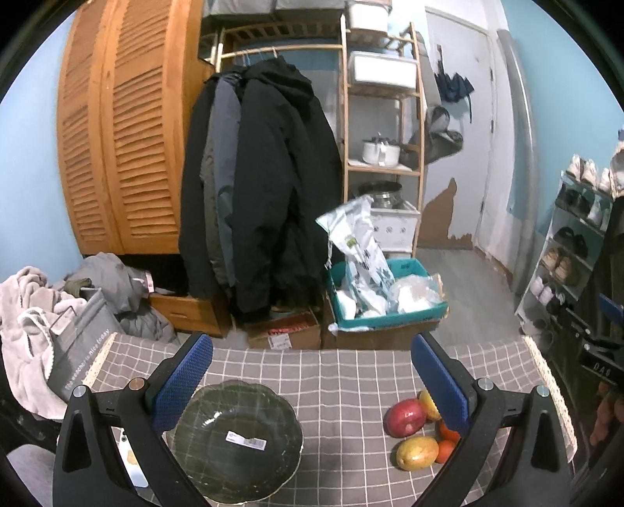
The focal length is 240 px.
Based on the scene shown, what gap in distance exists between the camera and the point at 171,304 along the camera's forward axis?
0.892 m

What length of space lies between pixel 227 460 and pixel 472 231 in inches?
85.01

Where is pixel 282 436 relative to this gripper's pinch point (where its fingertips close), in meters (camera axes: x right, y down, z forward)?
(-0.048, 0.266, 0.204)

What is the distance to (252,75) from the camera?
0.503m

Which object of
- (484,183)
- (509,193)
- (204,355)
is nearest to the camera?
(204,355)

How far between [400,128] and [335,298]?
0.839m

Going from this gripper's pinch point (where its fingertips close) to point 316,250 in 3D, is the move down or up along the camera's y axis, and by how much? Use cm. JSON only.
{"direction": "up", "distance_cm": 7.1}

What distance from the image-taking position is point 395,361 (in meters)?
0.463

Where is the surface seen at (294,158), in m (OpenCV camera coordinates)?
(-0.045, -0.292, 0.620)

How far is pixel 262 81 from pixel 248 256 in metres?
0.505

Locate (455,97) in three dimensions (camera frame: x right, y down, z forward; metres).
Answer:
(0.955, -1.089, 1.071)

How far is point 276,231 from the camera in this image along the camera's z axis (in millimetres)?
633

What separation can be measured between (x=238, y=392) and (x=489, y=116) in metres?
2.198

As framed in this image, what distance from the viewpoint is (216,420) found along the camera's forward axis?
0.356m

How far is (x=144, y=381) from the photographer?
6.3 cm

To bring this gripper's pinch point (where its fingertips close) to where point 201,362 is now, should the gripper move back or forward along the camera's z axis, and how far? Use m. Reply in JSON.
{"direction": "back", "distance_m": 0.037}

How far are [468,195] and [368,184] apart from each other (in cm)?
114.0

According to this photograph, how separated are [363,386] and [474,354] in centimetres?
29.1

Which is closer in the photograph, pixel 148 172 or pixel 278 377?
pixel 278 377

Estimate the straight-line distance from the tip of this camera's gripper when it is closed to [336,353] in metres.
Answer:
0.390

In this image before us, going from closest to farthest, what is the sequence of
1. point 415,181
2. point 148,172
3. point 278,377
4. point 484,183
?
point 278,377
point 148,172
point 415,181
point 484,183

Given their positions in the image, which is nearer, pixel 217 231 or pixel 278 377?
pixel 278 377

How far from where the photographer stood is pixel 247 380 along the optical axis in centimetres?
43.7

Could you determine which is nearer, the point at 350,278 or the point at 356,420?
the point at 356,420

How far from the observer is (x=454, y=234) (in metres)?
1.719

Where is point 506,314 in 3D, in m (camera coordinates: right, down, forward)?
(1.170, 0.308, 1.046)

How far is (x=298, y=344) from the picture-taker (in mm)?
836
